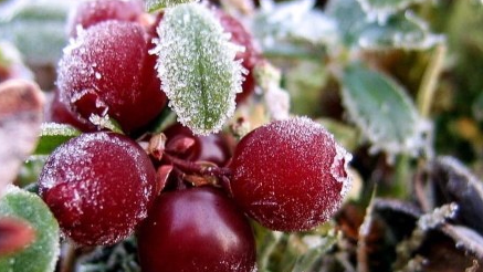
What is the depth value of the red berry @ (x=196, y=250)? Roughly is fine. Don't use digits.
seven centimetres
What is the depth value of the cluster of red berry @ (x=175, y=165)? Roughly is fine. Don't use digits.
eight centimetres
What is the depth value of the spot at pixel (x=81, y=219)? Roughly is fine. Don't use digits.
seven centimetres
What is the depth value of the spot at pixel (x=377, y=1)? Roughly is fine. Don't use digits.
nine centimetres
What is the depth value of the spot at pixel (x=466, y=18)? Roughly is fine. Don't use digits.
eleven centimetres
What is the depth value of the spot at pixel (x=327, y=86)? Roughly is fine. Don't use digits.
eleven centimetres
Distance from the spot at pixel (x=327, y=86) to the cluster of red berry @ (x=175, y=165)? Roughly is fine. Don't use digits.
three centimetres
